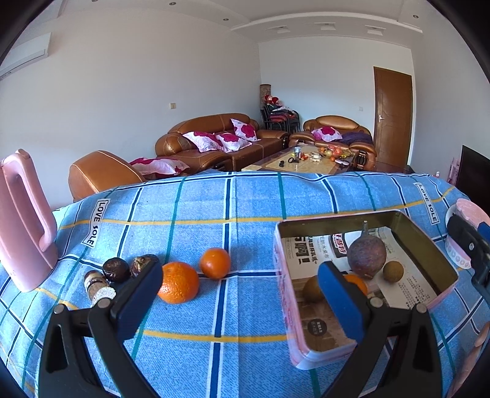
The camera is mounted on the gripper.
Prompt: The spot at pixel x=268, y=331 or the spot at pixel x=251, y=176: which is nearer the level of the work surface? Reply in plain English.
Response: The one that's lower is the spot at pixel x=268, y=331.

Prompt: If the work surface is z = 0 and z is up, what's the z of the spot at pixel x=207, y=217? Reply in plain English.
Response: The spot at pixel x=207, y=217 is 1.1 inches above the work surface.

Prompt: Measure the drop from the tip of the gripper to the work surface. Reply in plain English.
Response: The fingertips are 2.7 inches off the work surface.

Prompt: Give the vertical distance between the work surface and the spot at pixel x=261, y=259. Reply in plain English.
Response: The spot at pixel x=261, y=259 is 0.0 inches above the work surface.

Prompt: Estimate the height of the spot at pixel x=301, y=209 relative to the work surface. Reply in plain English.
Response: The spot at pixel x=301, y=209 is 1.2 inches above the work surface.

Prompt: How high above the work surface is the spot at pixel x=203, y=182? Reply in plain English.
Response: Measured up from the work surface, the spot at pixel x=203, y=182 is at 2.4 inches.

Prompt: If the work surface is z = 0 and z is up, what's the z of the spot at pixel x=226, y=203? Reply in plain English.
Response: Relative to the work surface, the height of the spot at pixel x=226, y=203 is 1.6 inches.

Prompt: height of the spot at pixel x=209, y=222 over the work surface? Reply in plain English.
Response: Measured up from the work surface, the spot at pixel x=209, y=222 is at 0.9 inches.

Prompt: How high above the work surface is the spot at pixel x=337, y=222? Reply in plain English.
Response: Relative to the work surface, the height of the spot at pixel x=337, y=222 is 1.3 inches.

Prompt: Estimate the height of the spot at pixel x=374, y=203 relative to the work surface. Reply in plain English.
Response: Measured up from the work surface, the spot at pixel x=374, y=203 is at 1.2 inches.

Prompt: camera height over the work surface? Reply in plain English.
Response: The lens's height over the work surface is 6.4 inches.

